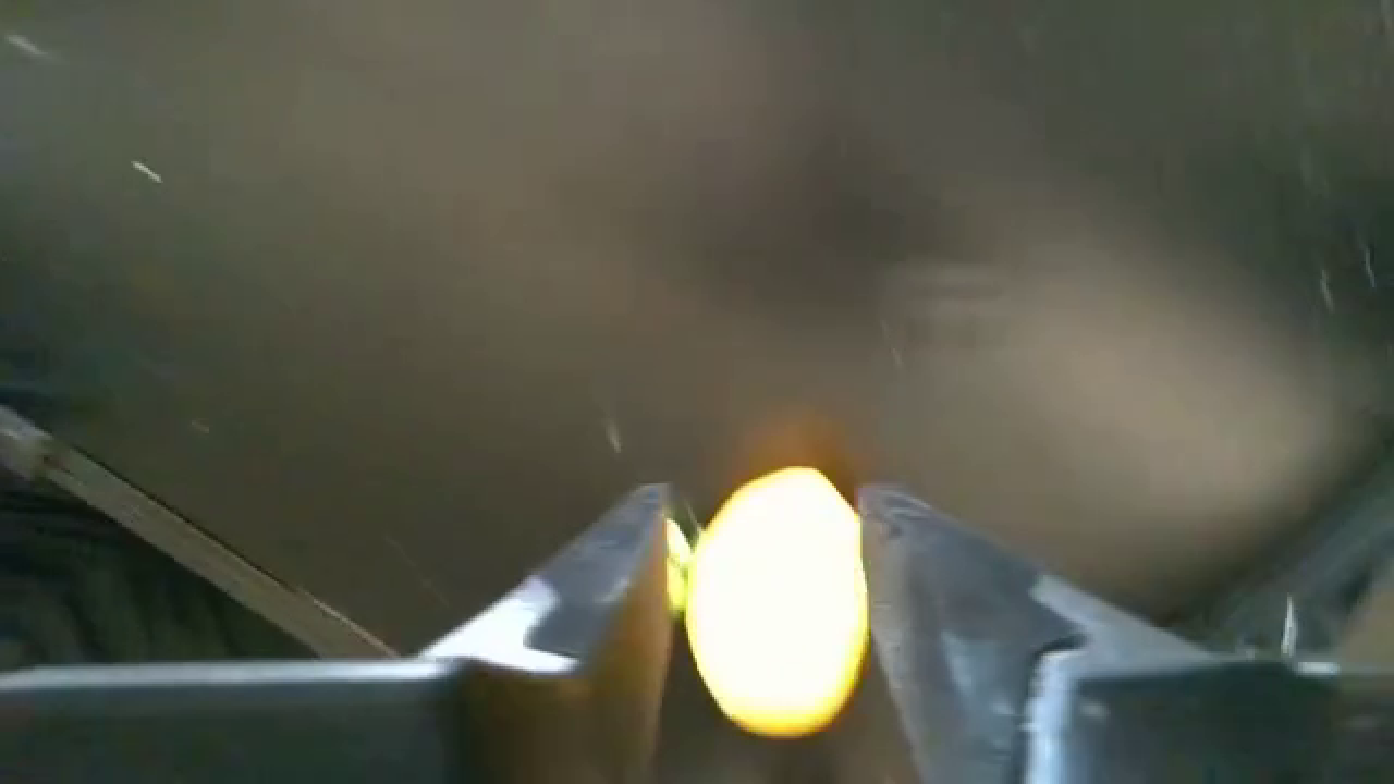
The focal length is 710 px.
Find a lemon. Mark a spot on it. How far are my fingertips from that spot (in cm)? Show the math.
Where the fingertips would meet: at (777, 515), depth ≈ 10.9 cm
Lemon: at (776, 584), depth ≈ 20.0 cm
Forward = object depth - fingertip depth = 20.0 - 10.9 = 9.1 cm
Right of the fingertips ≈ 0.9 cm
Down from the fingertips ≈ 3.5 cm
Straight-line distance = sqrt(forward^2 + right^2 + down^2) = sqrt(9.1^2 + 0.9^2 + 3.5^2) = 9.8 cm
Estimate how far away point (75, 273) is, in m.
0.262
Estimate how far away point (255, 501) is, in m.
0.283
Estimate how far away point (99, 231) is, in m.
0.254
